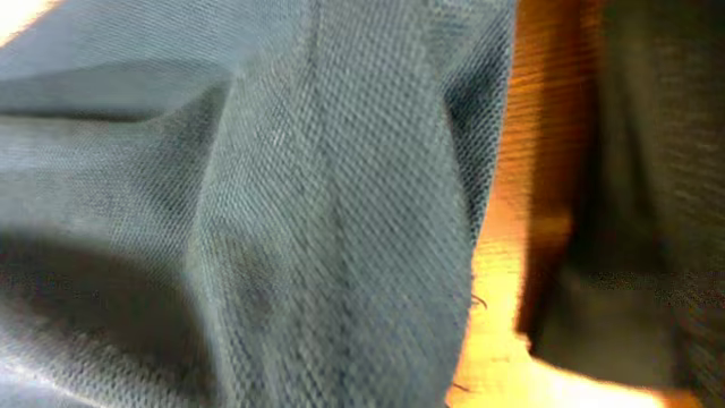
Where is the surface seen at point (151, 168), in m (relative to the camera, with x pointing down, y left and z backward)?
(-0.012, 0.073, -0.129)

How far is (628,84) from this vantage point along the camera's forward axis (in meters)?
0.10

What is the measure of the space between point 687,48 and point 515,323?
0.09 m

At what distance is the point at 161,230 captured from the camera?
0.424ft

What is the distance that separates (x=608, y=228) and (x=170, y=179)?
0.14 metres

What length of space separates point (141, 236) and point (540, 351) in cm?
14.4

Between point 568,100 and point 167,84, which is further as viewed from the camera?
point 167,84

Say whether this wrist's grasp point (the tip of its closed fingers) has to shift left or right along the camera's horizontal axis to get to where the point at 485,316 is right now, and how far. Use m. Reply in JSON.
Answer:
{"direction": "right", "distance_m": 0.043}

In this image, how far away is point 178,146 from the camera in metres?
0.13

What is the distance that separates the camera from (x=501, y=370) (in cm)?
12.8

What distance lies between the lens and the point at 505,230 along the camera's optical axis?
0.379 feet

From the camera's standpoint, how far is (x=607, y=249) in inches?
4.25

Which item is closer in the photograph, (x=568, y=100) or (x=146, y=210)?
(x=568, y=100)

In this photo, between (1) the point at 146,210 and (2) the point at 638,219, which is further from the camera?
(1) the point at 146,210

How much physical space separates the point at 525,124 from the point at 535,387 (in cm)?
9.1

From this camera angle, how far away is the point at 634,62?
0.09 m

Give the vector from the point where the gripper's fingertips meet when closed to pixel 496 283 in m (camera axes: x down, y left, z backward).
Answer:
(-0.008, -0.045, -0.025)

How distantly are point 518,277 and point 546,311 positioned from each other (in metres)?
0.01

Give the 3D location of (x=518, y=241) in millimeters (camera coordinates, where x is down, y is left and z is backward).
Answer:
(12, -50, -116)

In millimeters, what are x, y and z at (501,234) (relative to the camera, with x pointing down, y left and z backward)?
(10, -45, -116)

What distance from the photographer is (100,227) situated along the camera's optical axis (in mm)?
137

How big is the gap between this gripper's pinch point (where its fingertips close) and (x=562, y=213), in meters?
0.07

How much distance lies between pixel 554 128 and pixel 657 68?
2.6cm

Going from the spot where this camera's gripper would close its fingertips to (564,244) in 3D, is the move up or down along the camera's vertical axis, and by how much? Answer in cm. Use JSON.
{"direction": "up", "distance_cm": 2.2}

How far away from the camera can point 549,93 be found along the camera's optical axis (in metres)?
0.10
